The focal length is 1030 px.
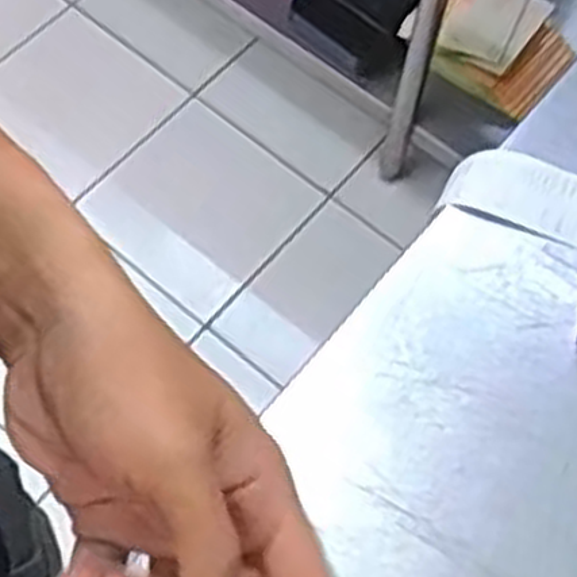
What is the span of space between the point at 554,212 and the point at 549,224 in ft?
0.034

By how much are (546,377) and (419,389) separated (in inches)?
3.23

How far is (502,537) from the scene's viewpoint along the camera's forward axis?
0.629 m

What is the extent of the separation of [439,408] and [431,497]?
0.054 metres

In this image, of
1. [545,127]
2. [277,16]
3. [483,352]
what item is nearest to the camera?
[483,352]

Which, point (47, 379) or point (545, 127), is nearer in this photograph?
point (47, 379)

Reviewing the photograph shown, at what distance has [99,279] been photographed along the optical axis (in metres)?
0.376

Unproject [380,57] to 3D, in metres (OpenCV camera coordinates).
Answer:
(0.139, -0.348, 1.516)

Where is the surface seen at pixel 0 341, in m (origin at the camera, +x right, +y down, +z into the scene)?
(-0.107, 0.019, 0.388)

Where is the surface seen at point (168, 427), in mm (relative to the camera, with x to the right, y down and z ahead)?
(-39, 45, 347)

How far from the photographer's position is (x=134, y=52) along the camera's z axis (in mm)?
1795

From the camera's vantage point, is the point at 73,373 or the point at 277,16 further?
the point at 277,16

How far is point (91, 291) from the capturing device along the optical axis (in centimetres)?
36.9

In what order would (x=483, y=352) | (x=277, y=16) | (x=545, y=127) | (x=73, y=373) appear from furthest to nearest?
1. (x=277, y=16)
2. (x=545, y=127)
3. (x=483, y=352)
4. (x=73, y=373)

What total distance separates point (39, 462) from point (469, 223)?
0.395m

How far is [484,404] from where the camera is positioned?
65.3 cm

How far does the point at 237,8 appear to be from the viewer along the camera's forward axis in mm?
1642

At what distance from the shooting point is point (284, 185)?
5.624ft

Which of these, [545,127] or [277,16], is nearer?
[545,127]

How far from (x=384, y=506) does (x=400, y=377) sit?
0.255 feet

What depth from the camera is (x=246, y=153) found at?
5.704ft

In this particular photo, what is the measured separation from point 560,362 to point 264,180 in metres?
1.112

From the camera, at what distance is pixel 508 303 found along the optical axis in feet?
2.230
